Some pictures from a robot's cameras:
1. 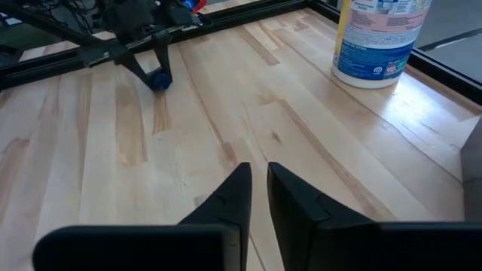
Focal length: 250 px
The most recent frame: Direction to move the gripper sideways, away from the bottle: left.
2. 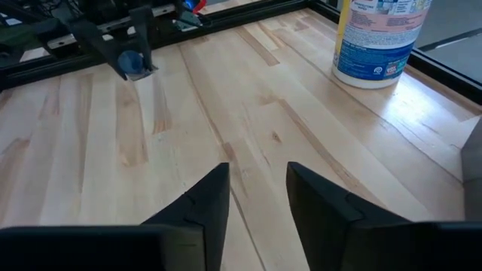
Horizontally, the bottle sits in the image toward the right.
